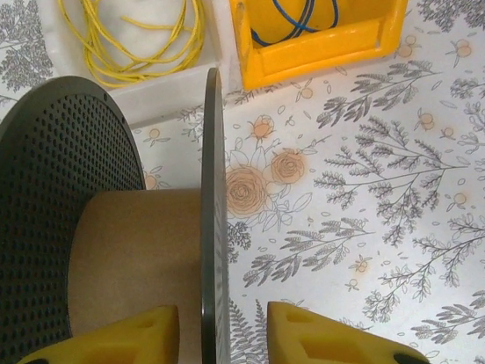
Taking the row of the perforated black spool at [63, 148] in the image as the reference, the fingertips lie below it.
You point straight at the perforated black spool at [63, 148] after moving 6.3 cm to the left and 2.8 cm up.
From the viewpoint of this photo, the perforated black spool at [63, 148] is 13.9 cm away.
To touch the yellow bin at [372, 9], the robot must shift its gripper 11.8 cm to the right, 8.6 cm up and 22.5 cm forward.
